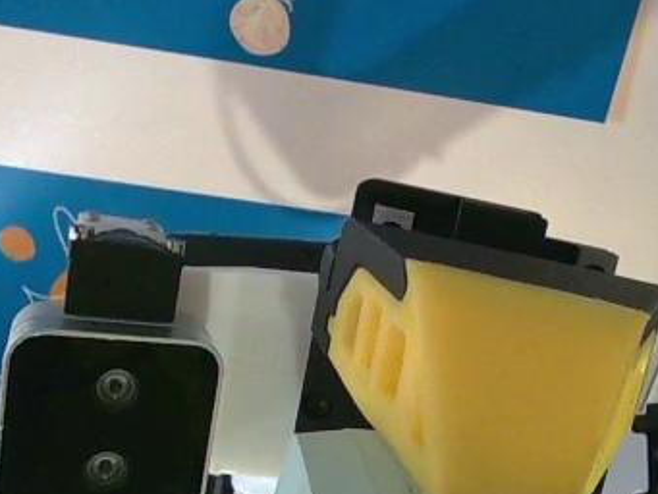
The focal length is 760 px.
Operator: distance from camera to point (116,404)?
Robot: 16.2 cm
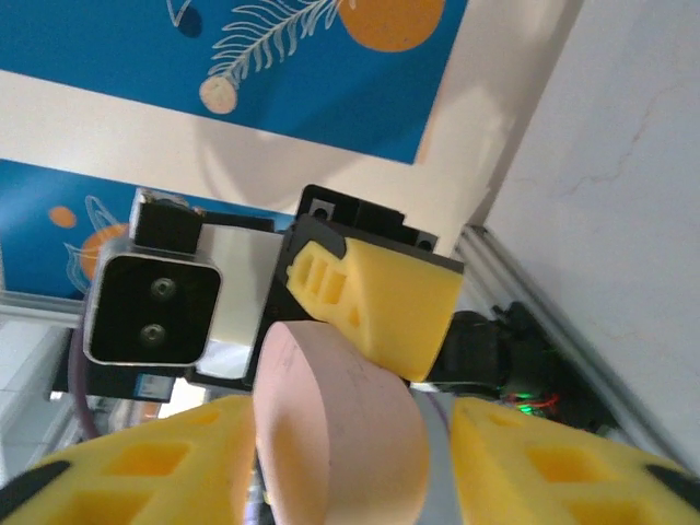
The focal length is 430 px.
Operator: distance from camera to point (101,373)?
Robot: 82.5 cm
